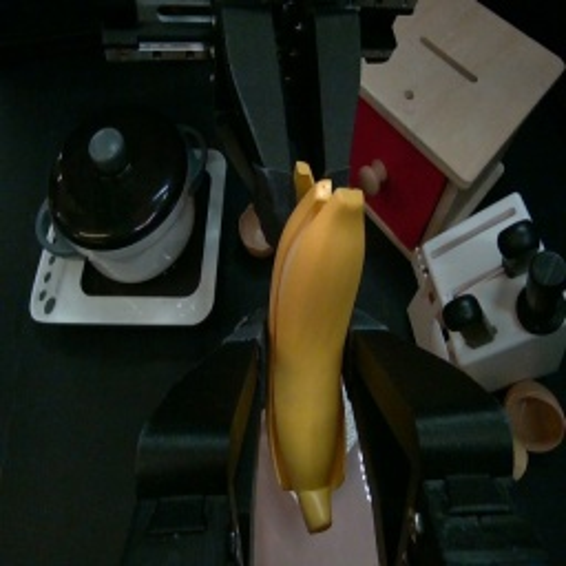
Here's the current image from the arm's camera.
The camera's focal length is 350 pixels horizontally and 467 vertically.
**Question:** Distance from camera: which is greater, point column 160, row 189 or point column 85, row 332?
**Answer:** Point column 85, row 332.

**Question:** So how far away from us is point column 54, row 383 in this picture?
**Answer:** Around 30.9 centimetres.

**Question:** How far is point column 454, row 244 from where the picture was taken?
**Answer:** Around 22.9 centimetres.

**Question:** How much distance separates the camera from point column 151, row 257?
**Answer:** Around 28.8 centimetres.

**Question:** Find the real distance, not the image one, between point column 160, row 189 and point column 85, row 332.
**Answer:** Around 13.9 centimetres.

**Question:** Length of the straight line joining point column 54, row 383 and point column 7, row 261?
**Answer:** Around 12.2 centimetres.

